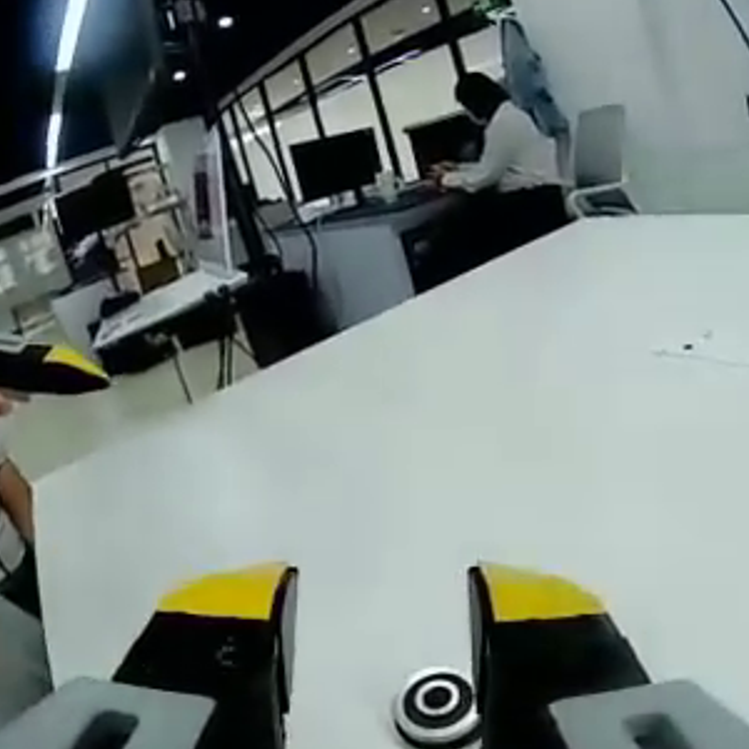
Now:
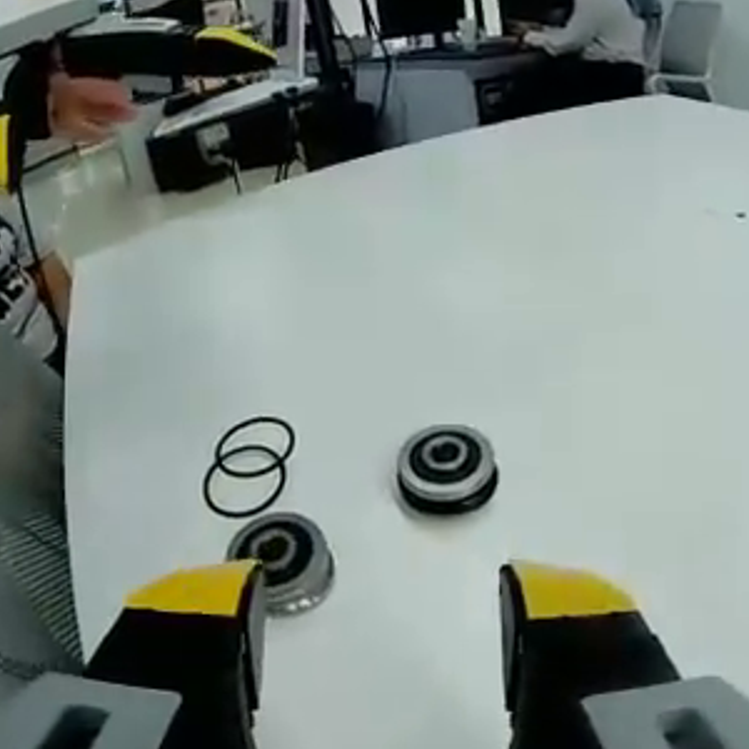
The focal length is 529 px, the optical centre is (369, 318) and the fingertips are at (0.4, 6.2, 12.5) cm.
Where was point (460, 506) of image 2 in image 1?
[458, 744]
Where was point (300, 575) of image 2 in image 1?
out of view
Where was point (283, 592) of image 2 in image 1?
out of view
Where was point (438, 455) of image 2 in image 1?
[430, 701]
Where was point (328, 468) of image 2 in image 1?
[331, 717]
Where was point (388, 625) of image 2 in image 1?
out of view
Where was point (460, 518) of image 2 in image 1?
out of view
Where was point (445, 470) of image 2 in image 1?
[439, 715]
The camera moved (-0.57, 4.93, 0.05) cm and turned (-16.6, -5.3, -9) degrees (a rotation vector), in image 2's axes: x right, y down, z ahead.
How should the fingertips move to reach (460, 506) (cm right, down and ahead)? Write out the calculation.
In image 1: (458, 744)
Lens distortion: too large to triangulate
Depth ≈ 20.4 cm
Right of the camera ≈ 3.7 cm
Down from the camera ≈ 7.7 cm
From the fingertips = (right, down, depth) - fingertips = (3.7, 7.7, 20.4) - (0.4, 6.2, 12.5) = (3.3, 1.5, 7.9) cm
Between the fingers? no
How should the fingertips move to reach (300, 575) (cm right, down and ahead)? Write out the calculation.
In image 1: out of view, so can't triangulate
Depth ≈ 17.8 cm
Right of the camera ≈ -2.5 cm
Down from the camera ≈ 9.5 cm
From the fingertips = (right, down, depth) - fingertips = (-2.5, 9.5, 17.8) - (0.4, 6.2, 12.5) = (-2.9, 3.3, 5.3) cm
Between the fingers? no
